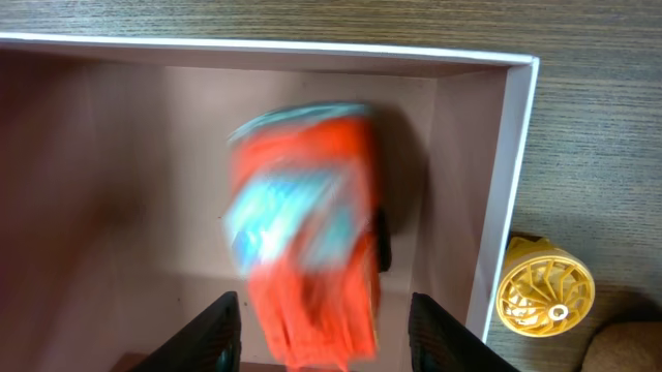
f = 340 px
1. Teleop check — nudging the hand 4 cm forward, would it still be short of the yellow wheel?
Yes.
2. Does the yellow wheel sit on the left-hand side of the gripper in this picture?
No.
